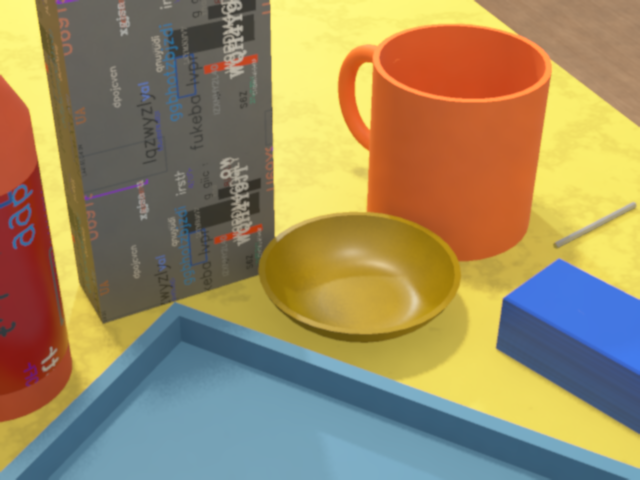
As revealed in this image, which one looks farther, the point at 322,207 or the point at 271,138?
the point at 322,207

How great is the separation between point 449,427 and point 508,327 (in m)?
0.07

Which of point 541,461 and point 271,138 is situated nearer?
point 541,461

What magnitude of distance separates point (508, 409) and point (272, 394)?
0.10 m

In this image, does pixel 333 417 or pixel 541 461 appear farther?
pixel 333 417

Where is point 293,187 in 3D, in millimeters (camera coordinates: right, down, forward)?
(-15, -30, 598)

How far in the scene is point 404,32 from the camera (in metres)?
0.55

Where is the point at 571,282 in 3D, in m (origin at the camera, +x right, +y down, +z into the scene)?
(0.113, 0.019, 0.477)

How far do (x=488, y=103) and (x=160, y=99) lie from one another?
5.95 inches

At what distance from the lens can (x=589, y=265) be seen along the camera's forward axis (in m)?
0.54

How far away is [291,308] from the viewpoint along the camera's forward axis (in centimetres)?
49.6

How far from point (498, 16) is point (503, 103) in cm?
217.9

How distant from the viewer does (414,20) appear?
0.79m

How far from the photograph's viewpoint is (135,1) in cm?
42.1

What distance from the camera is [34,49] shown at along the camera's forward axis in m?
0.74

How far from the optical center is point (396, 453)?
431 millimetres

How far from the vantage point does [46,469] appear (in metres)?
0.41

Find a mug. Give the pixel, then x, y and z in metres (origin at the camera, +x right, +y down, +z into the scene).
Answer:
(452, 142), at (0.063, -0.046, 0.502)
